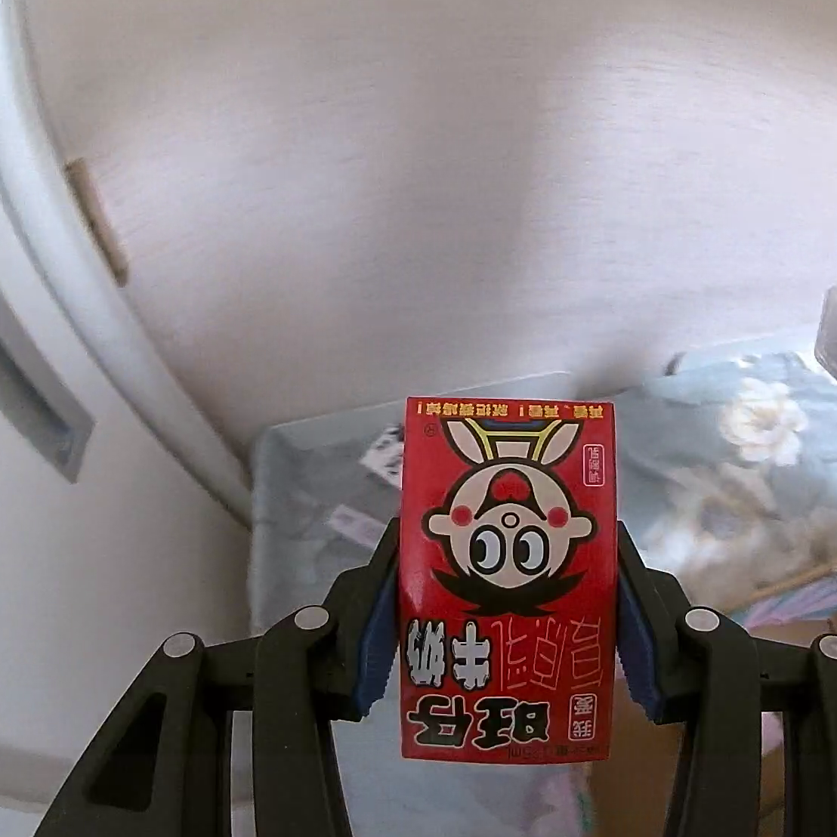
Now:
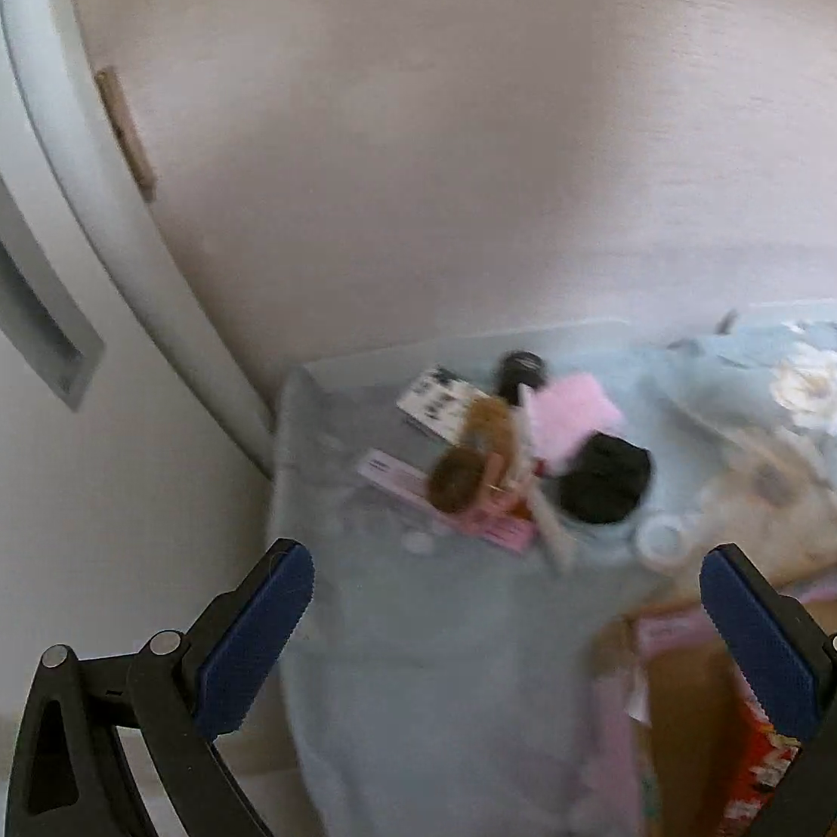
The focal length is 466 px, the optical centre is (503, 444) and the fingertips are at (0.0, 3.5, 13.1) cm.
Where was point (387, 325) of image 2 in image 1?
[349, 389]
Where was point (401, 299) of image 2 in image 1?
[356, 368]
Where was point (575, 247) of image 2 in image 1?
[512, 309]
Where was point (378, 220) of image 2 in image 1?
[330, 300]
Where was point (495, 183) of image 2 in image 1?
[431, 262]
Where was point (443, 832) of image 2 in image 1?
out of view
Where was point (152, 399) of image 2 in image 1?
[139, 466]
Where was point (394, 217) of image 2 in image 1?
[344, 297]
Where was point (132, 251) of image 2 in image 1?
[111, 332]
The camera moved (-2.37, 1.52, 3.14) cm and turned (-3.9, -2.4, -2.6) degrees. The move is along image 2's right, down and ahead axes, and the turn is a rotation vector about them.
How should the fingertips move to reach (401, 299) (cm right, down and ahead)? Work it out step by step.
Same point in image 1: (356, 368)
Lens distortion: too large to triangulate
Depth ≈ 33.0 cm
Right of the camera ≈ -7.6 cm
Down from the camera ≈ -10.8 cm
From the fingertips = (right, down, depth) - fingertips = (-7.6, -10.8, 33.0) - (0.0, 3.5, 13.1) = (-7.6, -14.3, 19.9) cm
Is that point where the fingertips would close? no
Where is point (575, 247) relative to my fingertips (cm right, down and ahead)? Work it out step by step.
Same point in image 1: (512, 309)
Lens distortion: too large to triangulate
Depth ≈ 31.2 cm
Right of the camera ≈ 5.1 cm
Down from the camera ≈ -14.2 cm
From the fingertips = (right, down, depth) - fingertips = (5.1, -14.2, 31.2) - (0.0, 3.5, 13.1) = (5.1, -17.7, 18.1) cm
Is that point where the fingertips would close? no
